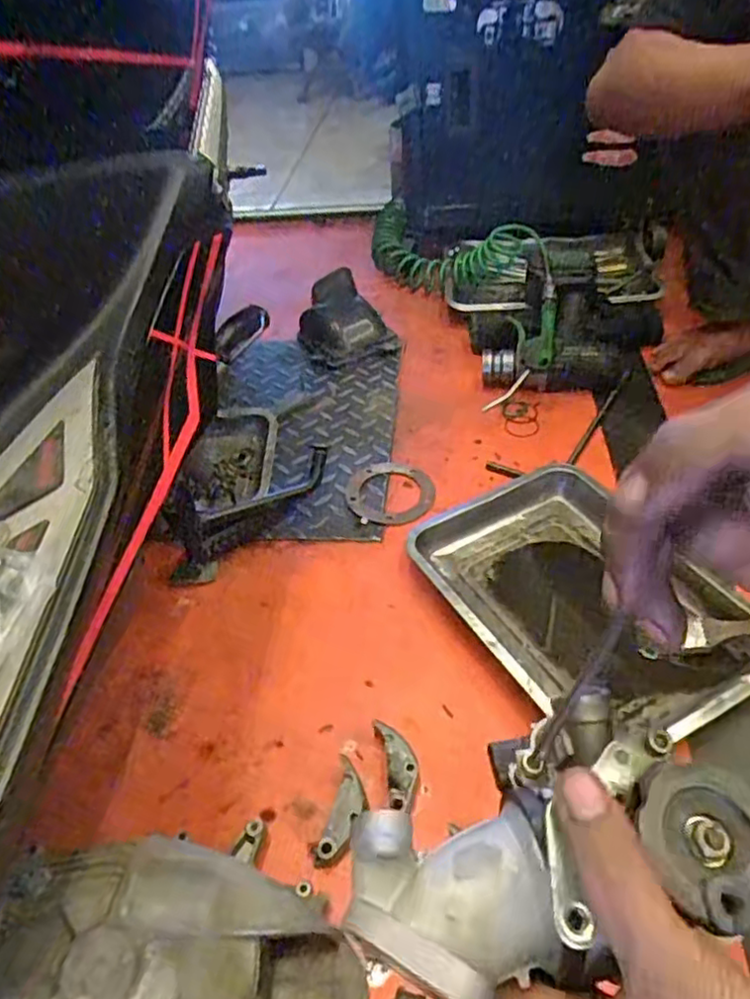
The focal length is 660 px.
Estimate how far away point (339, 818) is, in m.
0.570
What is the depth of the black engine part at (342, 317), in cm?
115.2
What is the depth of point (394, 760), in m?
0.592
